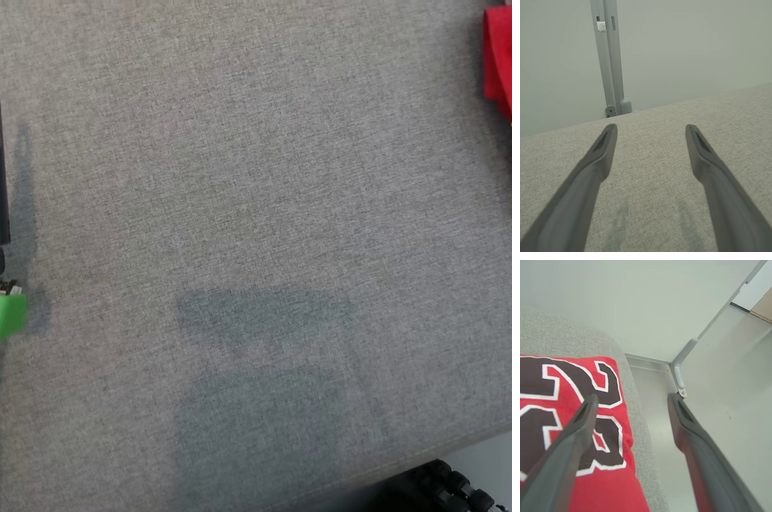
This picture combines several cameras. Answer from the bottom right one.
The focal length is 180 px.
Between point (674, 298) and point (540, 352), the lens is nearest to point (540, 352).
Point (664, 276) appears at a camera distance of 57.2 cm.
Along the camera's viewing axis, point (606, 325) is 65.7 cm out.
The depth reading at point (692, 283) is 61.5 cm.
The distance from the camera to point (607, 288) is 55.1 cm.
